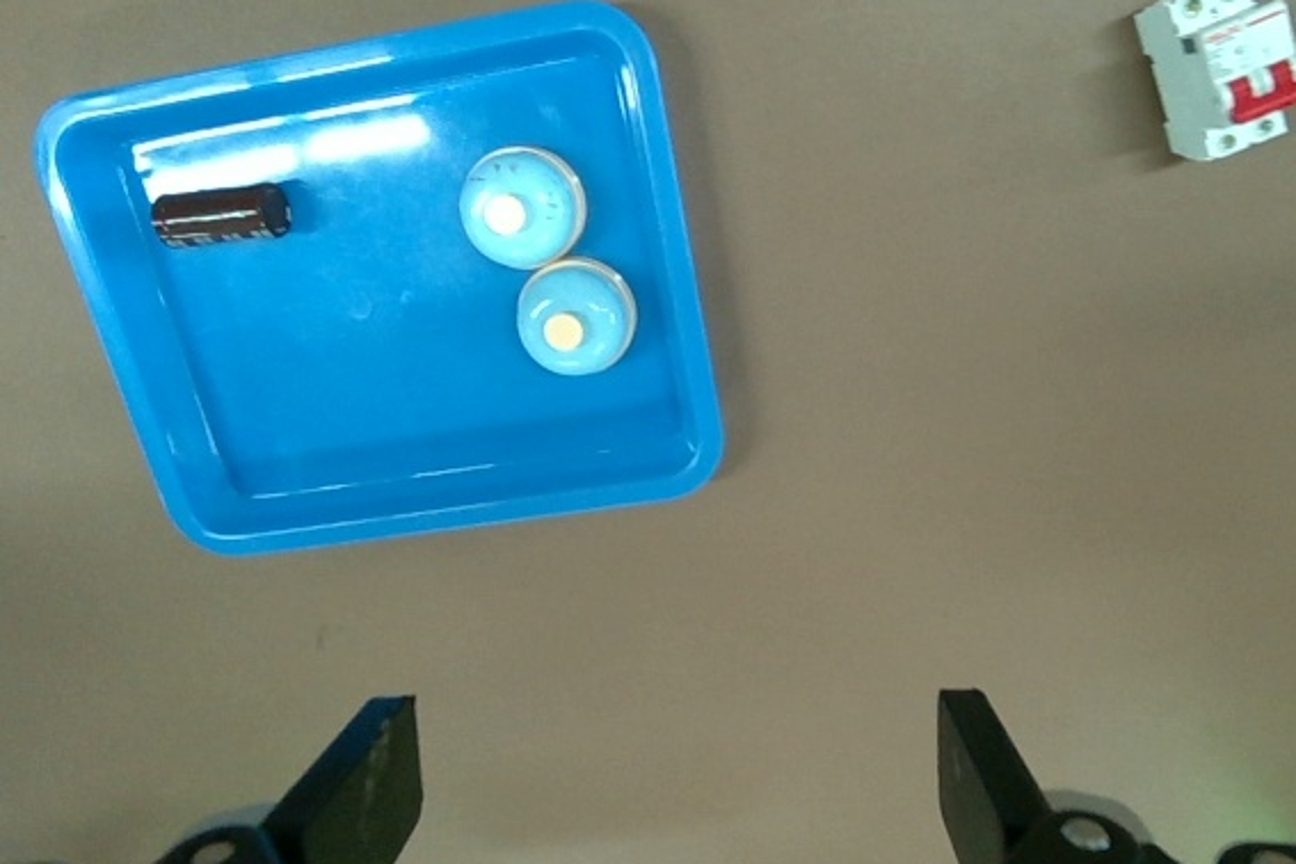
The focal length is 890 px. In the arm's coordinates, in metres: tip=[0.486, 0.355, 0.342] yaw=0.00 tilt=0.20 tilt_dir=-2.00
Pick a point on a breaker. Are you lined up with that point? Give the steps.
Breaker: pixel (1221, 51)
Spot straight below the gripper: (761, 314)
Offset right in the image ≈ 0.205 m
Offset up in the image ≈ 0.131 m
Image right, in the arm's axes = (cos(yaw), sin(yaw)) = (cos(0.00), sin(0.00)) = (1.000, 0.000)
Image up, in the arm's axes = (-sin(yaw), cos(yaw)) = (0.000, 1.000)
Move = offset right · image right + offset up · image up = 0.205 · (1.000, 0.000) + 0.131 · (0.000, 1.000) = (0.205, 0.131) m
Goal = tip + move = (0.486, 0.355) + (0.205, 0.131) = (0.691, 0.486) m
Distance to move = √(0.205² + 0.131²) = 0.243 m
Lined up (within 0.02 m)? 0.243 ≥ 0.02, so no
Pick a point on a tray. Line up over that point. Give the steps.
Tray: pixel (328, 382)
Spot straight below the gripper: (761, 314)
Offset right in the image ≈ -0.254 m
Offset up in the image ≈ -0.039 m
Image right, in the arm's axes = (cos(yaw), sin(yaw)) = (cos(0.00), sin(0.00)) = (1.000, 0.000)
Image up, in the arm's axes = (-sin(yaw), cos(yaw)) = (0.000, 1.000)
Move = offset right · image right + offset up · image up = -0.254 · (1.000, 0.000) + (-0.039) · (0.000, 1.000) = (-0.254, -0.039) m
Goal = tip + move = (0.486, 0.355) + (-0.254, -0.039) = (0.232, 0.316) m
Distance to move = √((-0.254)² + (-0.039)²) = 0.257 m
Lined up to begin with (within 0.02 m)? 0.257 ≥ 0.02, so no
